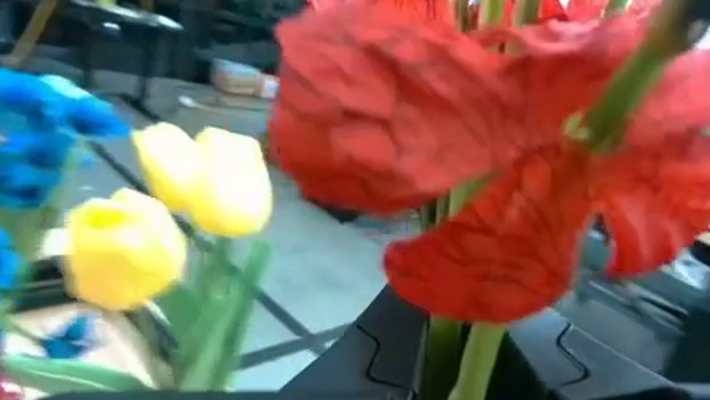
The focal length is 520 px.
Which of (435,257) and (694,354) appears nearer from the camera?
(435,257)

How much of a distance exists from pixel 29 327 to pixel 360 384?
2.090ft

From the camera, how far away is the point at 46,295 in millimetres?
619

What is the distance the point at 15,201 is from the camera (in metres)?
0.249

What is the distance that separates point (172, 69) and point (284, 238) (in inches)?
122.88

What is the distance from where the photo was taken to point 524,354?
6.8 centimetres

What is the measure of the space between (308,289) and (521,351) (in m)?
2.474

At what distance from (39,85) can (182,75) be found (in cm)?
546.0

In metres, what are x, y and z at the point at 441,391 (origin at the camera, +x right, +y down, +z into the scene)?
(0.013, 0.028, 0.075)

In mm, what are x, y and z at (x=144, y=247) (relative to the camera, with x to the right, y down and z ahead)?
(-67, 15, 173)

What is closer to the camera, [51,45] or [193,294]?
[193,294]

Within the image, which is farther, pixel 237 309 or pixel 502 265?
pixel 237 309

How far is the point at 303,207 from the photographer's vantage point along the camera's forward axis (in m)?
3.451

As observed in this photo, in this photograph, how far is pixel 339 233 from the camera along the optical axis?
10.525 feet

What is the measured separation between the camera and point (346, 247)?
3.035 m

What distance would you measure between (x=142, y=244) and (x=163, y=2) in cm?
523.5

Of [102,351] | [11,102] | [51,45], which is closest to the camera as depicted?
[11,102]

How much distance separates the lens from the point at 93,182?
9.571 ft

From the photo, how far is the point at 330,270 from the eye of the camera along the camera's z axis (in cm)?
272.7

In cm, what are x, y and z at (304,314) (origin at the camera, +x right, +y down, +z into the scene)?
(-21.1, 49.7, 228.4)

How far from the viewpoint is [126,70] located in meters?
4.528

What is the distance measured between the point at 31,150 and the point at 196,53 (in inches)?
215.94

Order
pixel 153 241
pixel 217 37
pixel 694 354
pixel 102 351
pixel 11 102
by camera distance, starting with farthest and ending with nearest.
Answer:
1. pixel 217 37
2. pixel 694 354
3. pixel 102 351
4. pixel 11 102
5. pixel 153 241
